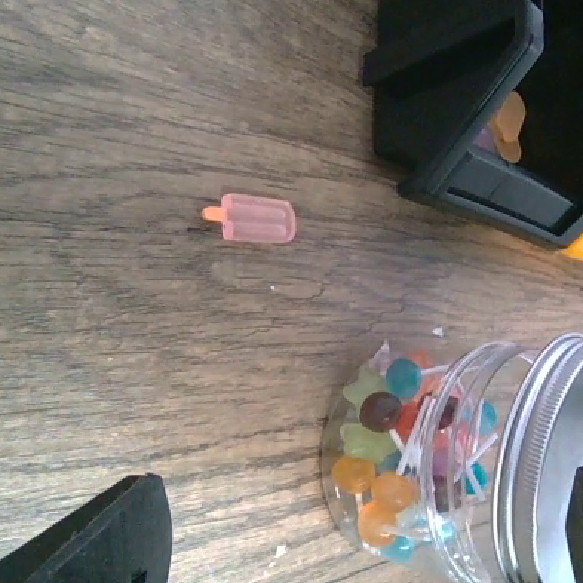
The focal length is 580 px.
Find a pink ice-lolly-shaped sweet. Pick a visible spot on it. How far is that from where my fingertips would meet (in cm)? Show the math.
Where the fingertips would meet: at (370, 507), depth: about 9.5 cm
Pink ice-lolly-shaped sweet: at (260, 220), depth: about 19.3 cm
Forward = object depth - fingertip depth = 19.3 - 9.5 = 9.8 cm
Right of the fingertips: about -3.6 cm
Down from the fingertips: about -6.0 cm
Distance = sqrt(forward^2 + right^2 + down^2) = sqrt(9.8^2 + (-3.6)^2 + (-6.0)^2) = 12.0 cm
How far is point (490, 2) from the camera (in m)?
0.195
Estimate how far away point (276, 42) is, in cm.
20.9
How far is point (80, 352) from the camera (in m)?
0.153
